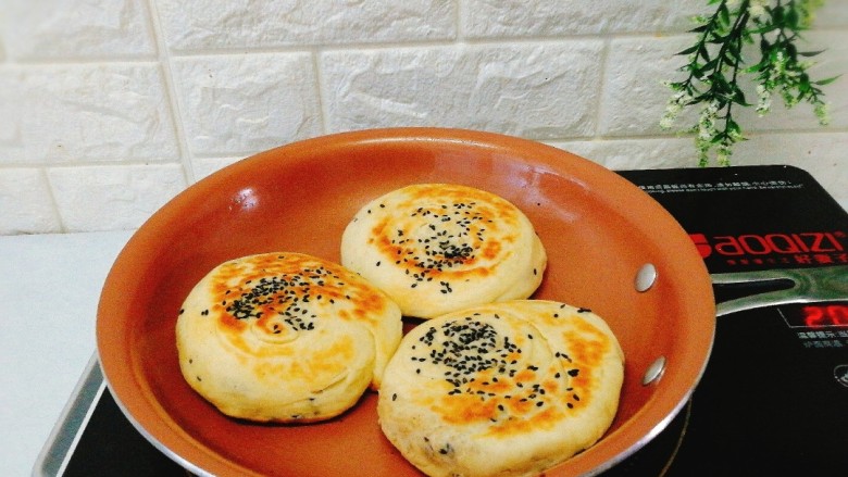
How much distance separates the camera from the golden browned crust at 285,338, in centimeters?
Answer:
43.9
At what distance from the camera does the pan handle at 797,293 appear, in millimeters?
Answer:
491
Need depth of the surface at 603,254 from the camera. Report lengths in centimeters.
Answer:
50.6
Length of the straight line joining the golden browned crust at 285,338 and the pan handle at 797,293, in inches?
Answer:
9.5
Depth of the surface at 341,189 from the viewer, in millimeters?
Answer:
548
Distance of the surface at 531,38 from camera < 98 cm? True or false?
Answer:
True
